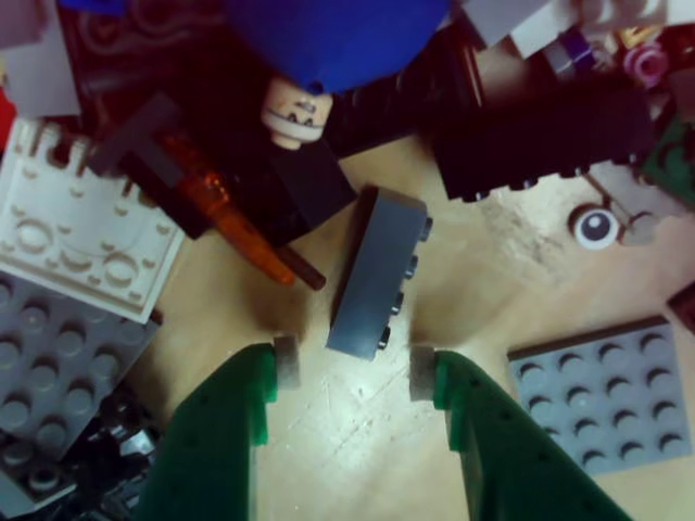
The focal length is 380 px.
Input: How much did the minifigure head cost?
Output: Can't tell from the photo
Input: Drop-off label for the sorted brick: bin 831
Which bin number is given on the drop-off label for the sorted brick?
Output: The label gives bin 831.
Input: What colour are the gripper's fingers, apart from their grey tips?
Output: Dark green
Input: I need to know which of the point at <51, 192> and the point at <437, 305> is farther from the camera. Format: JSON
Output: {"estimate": "point at <437, 305>"}
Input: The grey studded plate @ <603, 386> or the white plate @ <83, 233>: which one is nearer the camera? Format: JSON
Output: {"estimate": "white plate"}
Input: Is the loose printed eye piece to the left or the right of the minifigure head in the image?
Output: Right
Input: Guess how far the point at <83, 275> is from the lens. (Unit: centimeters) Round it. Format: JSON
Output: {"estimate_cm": 11}
